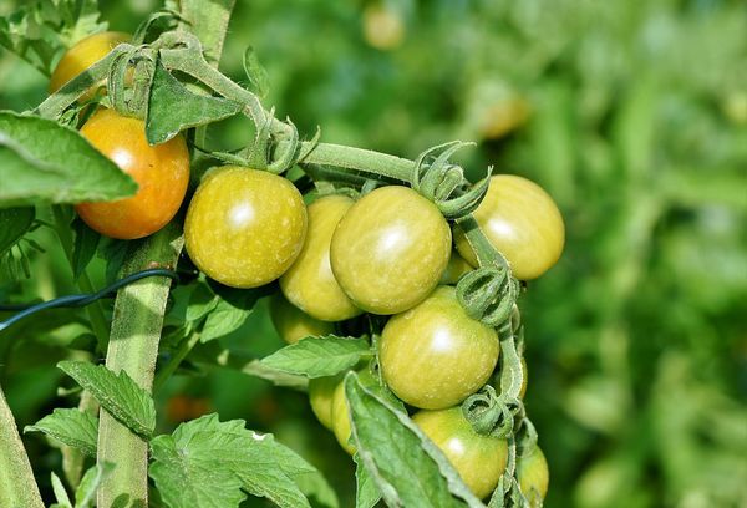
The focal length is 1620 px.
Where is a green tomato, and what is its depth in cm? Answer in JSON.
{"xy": [390, 249], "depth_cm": 39.3}
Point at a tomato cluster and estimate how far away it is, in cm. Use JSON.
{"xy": [346, 273], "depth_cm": 39.7}
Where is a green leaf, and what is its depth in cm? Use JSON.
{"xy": [319, 356], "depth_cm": 40.5}
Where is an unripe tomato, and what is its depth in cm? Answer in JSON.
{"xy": [143, 169], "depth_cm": 37.8}
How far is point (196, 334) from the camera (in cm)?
42.9
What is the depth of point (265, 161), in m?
0.40
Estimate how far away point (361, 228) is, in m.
0.39
